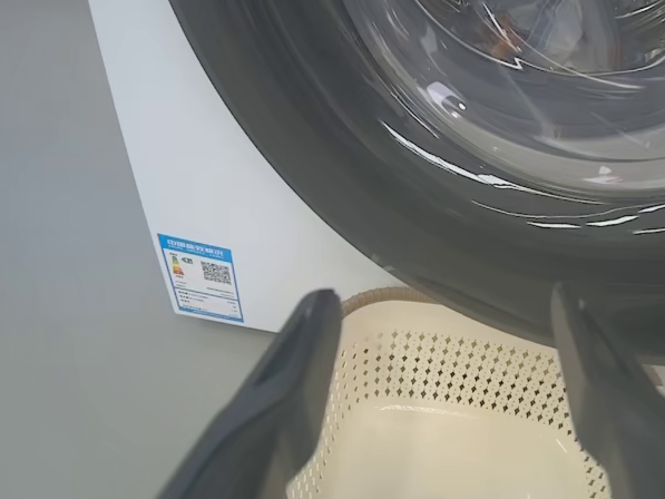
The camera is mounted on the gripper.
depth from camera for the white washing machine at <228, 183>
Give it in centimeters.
approx. 46 cm
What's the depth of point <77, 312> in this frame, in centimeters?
approx. 66 cm
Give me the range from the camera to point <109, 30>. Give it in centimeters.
approx. 39 cm
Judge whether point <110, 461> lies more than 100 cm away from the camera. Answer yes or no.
no
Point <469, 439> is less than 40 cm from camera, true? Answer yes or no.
no
